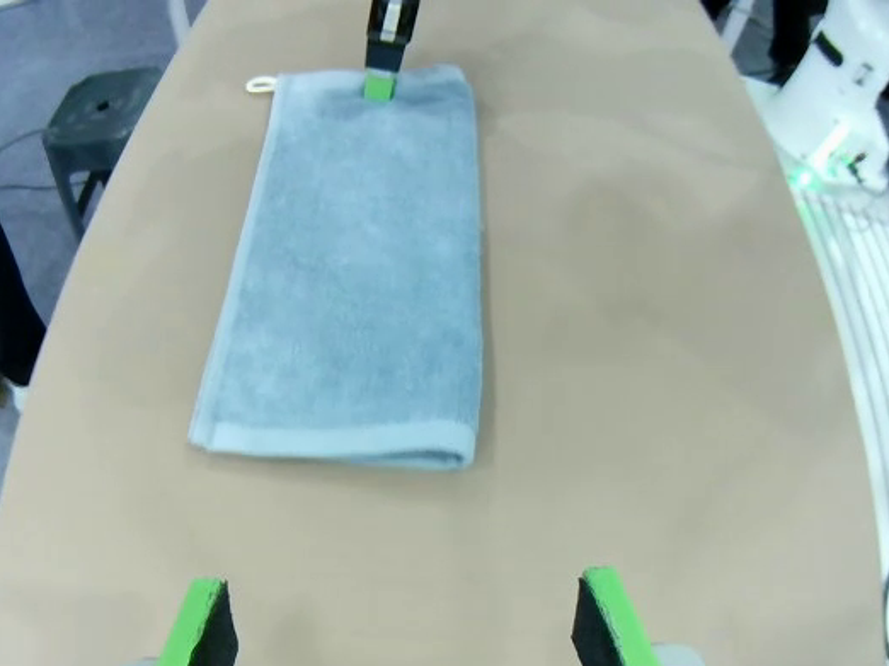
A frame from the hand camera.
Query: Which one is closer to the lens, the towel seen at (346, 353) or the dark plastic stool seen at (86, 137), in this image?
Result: towel
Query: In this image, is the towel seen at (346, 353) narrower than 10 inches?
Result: yes
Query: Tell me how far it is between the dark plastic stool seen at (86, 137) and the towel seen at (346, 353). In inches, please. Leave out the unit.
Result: 43.7
